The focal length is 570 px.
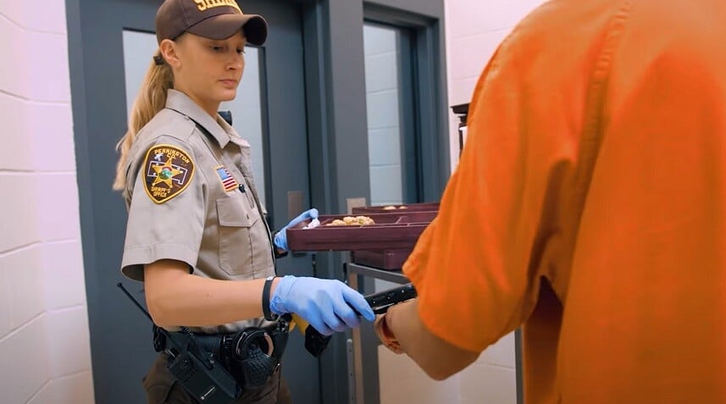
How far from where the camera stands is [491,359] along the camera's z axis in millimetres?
2568

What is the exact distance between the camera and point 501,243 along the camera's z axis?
0.56 meters

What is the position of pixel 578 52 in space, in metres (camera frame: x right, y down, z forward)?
(0.20, -0.14, 0.52)

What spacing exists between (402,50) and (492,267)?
2180mm

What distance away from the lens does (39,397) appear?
1.39 meters

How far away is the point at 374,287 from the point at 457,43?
3.80ft

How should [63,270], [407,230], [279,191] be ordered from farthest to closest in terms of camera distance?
[279,191] > [63,270] > [407,230]

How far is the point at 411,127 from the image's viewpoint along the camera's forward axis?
262 centimetres

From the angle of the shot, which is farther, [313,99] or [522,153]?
[313,99]

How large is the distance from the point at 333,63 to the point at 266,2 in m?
0.32

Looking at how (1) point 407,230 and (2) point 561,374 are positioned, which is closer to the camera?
(2) point 561,374

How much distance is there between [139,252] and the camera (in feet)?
3.21

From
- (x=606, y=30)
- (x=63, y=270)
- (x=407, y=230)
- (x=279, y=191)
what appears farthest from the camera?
(x=279, y=191)

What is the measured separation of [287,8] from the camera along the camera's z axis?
211cm

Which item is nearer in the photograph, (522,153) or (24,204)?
(522,153)

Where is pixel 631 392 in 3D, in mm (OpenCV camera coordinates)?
(249, 177, 530)

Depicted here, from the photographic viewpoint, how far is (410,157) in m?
2.64

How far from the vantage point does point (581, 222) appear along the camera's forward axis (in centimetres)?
54

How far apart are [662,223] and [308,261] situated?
1743 millimetres

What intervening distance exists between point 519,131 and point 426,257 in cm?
17

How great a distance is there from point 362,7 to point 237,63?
1096 mm

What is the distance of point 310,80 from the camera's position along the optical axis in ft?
7.07

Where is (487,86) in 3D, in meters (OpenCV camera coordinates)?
(0.12, -0.11, 0.57)
